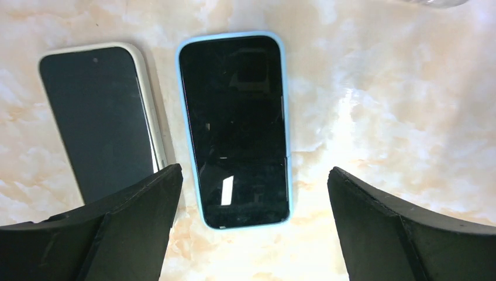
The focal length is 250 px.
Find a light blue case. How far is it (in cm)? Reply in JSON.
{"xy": [234, 129], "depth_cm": 18.5}
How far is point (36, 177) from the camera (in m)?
0.211
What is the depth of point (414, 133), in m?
0.198
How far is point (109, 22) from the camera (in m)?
0.176
